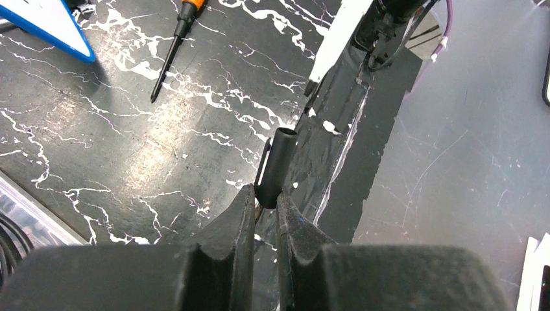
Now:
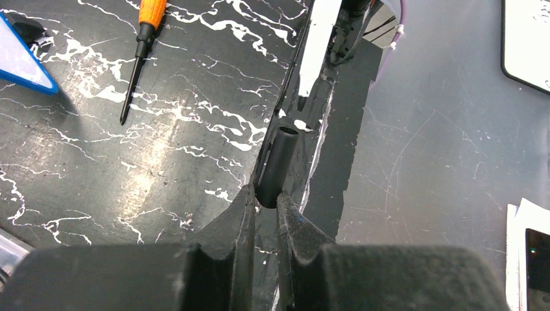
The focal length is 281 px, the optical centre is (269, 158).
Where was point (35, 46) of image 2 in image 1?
[77, 12]
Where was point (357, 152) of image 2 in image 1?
[382, 162]
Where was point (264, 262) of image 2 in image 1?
[275, 259]
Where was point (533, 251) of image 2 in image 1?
[549, 290]
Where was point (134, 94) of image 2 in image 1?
[168, 73]
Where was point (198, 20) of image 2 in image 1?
[241, 6]
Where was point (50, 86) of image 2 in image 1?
[88, 54]
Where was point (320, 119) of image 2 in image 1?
[350, 123]
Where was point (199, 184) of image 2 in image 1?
[221, 173]
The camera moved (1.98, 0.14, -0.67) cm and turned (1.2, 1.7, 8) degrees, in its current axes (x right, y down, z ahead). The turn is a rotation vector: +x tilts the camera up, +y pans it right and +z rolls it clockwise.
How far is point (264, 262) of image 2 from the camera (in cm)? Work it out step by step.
In image 1: (275, 259)
Lens distortion: small
Without the rotation = (275, 259) rotated by (-1.2, -1.7, -8) degrees = (281, 264)
Shift in x = 281 − 264 = 17 px
Pixels from centre = 281 − 269 = 12 px
Depth = (focal length × move right − pixels from centre × move ahead) ÷ shift = (281 × 1.98 − 12 × (-0.67)) ÷ 17 = (556.38 − (-8.04)) ÷ 17 = 564.42 ÷ 17 = 33.2 cm
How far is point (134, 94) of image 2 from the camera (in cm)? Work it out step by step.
In image 1: (168, 73)
Lens distortion: small
Without the rotation = (168, 73) rotated by (-1.2, -1.7, -8) degrees = (149, 94)
Shift in x = 149 − 134 = 15 px
Pixels from centre = 149 − 269 = -120 px
Depth = (focal length × move right − pixels from centre × move ahead) ÷ shift = (281 × 1.98 − (-120) × (-0.67)) ÷ 15 = (556.38 − 80.4) ÷ 15 = 475.98 ÷ 15 = 31.7 cm
